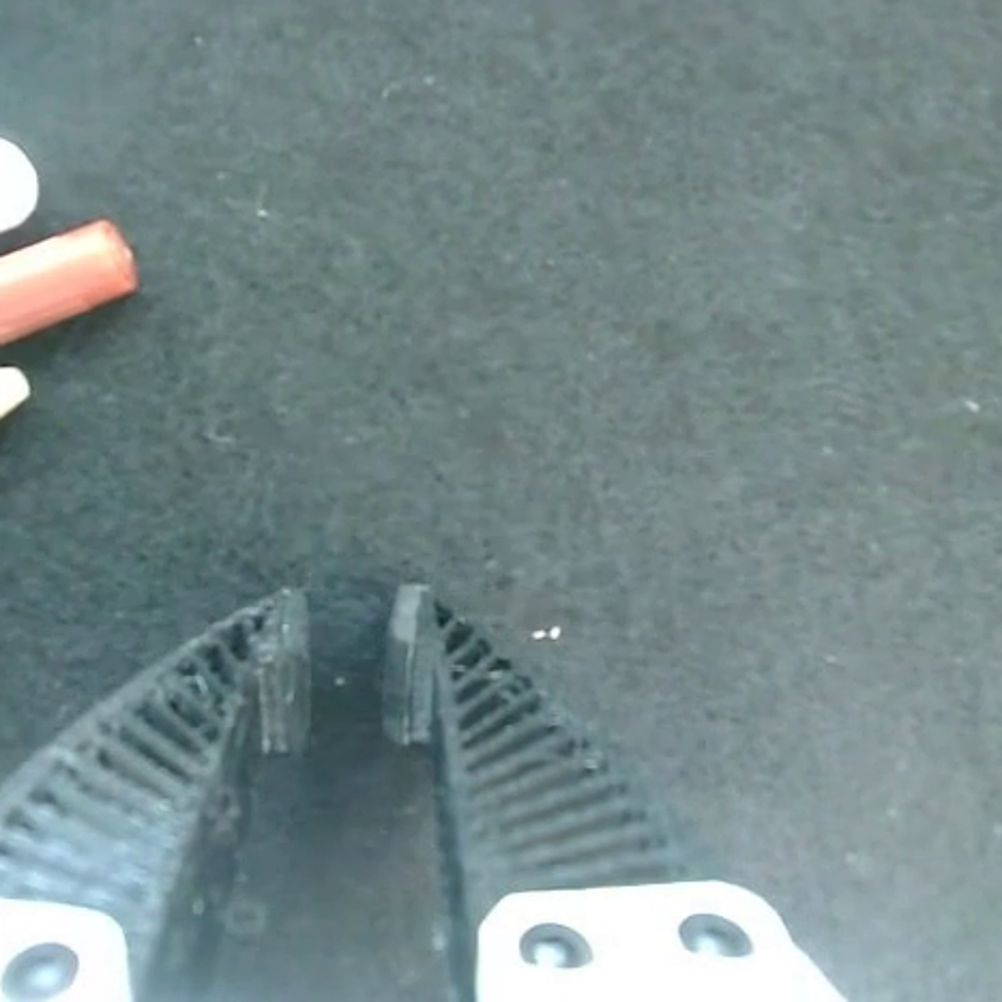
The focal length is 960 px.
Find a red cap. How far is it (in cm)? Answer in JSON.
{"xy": [24, 290], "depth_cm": 13.1}
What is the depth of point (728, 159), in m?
0.135
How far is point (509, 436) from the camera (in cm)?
13.8
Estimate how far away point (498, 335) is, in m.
0.138
